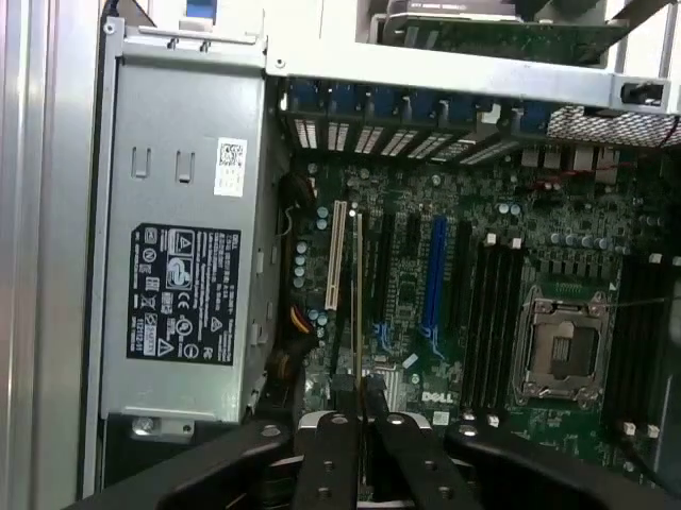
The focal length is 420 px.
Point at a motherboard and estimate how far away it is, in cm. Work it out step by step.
Location: (502, 291)
Opposite edges: (290, 273), (663, 320)
Apparent span = √((663 − 290)² + (320 − 273)²) = 376 px
Real span ≈ 31.9 cm
Distance = focal length × real span / apparent span = 420 × 31.9 / 376 = 35.6 cm
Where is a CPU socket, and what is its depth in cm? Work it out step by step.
Location: (561, 334)
Opposite edges: (556, 398), (564, 301)
Apparent span = √((564 − 556)² + (398 − 301)²) = 97 px
Real span ≈ 8.3 cm
Distance = focal length × real span / apparent span = 420 × 8.3 / 97 = 35.9 cm
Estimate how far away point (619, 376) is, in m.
0.35
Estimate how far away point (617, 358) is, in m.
0.35
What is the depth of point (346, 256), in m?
0.34
